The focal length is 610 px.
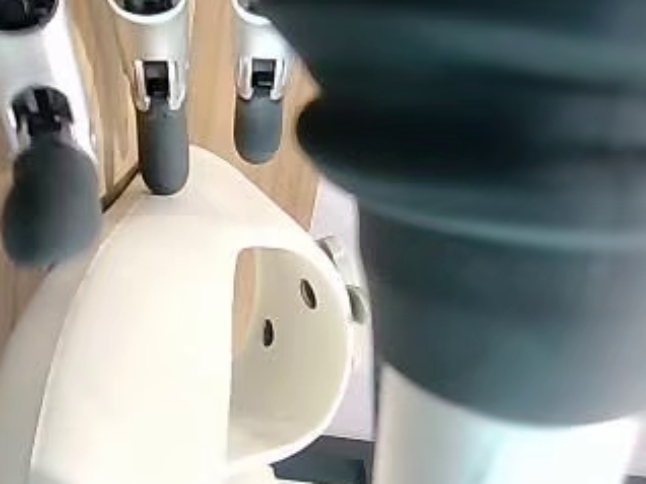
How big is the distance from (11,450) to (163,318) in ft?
0.120

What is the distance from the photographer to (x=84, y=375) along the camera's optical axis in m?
0.101

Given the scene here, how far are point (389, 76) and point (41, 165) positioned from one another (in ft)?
0.205

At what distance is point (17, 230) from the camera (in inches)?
3.53

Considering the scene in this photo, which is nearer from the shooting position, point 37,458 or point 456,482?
point 456,482

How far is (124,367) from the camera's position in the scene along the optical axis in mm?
107

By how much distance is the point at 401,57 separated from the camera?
0.049 metres

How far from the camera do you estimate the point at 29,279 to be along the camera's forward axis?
0.502 feet

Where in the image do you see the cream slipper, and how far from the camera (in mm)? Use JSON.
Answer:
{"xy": [137, 432], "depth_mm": 107}

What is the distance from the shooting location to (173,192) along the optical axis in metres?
0.135

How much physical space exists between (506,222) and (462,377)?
0.017 metres

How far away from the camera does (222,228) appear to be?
0.137 m

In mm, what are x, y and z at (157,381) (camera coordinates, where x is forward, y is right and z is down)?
(112, -31, 26)

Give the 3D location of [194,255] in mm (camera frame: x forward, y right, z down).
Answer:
(127, -27, 3)

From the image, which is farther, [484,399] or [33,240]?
[33,240]

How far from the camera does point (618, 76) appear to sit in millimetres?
48
